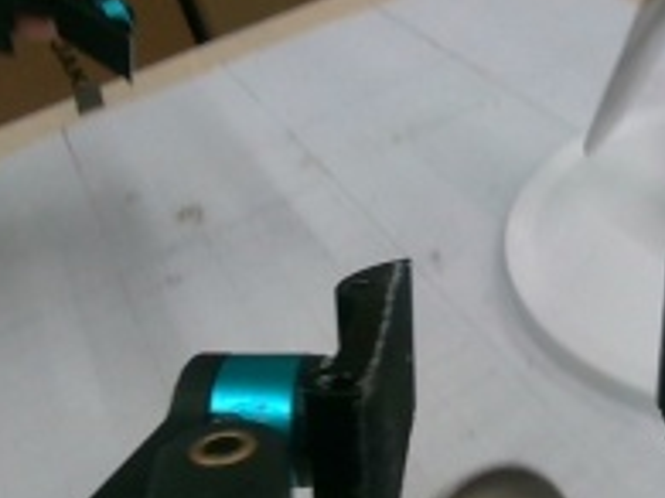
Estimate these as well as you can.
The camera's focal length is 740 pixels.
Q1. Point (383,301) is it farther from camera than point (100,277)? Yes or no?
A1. No.

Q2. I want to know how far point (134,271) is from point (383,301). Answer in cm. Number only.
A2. 34.3

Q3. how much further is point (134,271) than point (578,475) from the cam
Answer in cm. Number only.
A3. 17.0

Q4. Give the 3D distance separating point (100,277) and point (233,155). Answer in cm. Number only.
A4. 11.5

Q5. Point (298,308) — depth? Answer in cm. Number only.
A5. 35.7

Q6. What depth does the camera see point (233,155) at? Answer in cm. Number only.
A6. 48.4

